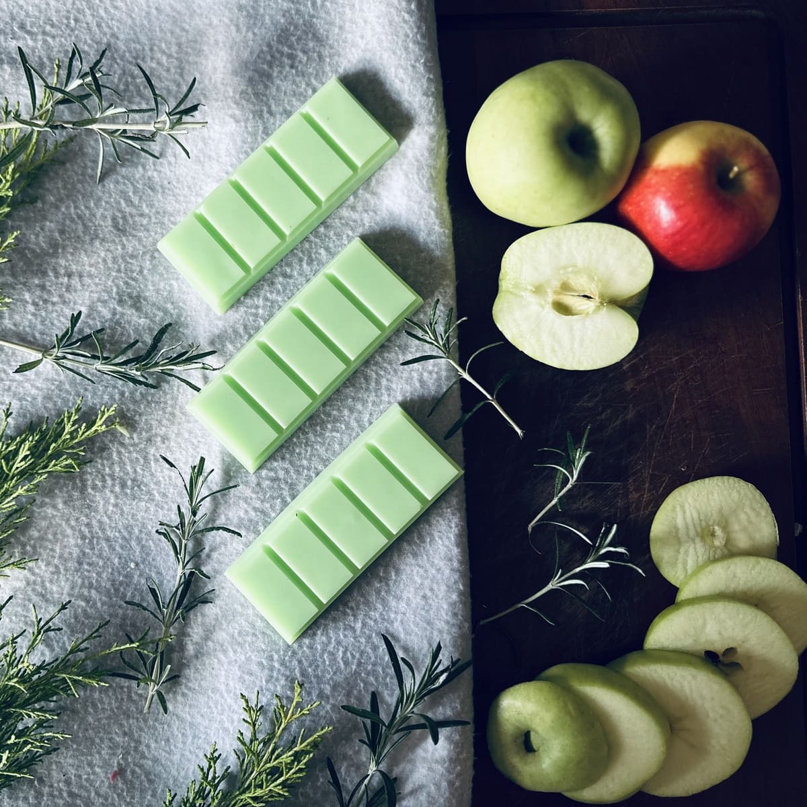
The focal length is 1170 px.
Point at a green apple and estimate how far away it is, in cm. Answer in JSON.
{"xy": [553, 142], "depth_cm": 51.1}
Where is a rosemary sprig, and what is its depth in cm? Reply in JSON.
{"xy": [183, 582], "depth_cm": 52.0}
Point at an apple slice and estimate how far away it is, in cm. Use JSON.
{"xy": [573, 294], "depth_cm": 53.6}
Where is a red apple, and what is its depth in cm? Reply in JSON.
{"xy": [701, 194], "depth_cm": 52.2}
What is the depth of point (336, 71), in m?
0.545
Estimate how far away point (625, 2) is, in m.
0.568
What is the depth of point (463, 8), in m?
0.563
